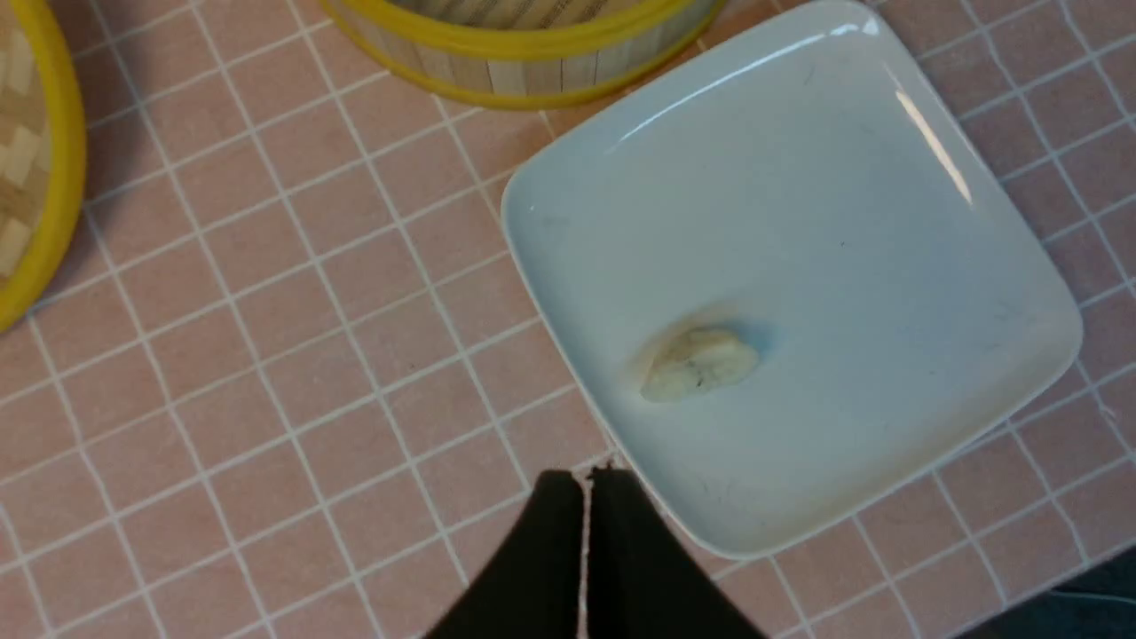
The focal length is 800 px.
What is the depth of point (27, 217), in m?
0.387
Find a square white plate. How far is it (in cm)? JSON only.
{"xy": [770, 202], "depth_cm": 41.7}
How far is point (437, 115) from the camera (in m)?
0.425
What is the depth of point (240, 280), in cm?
41.2
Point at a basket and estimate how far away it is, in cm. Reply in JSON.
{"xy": [507, 54], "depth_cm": 36.3}
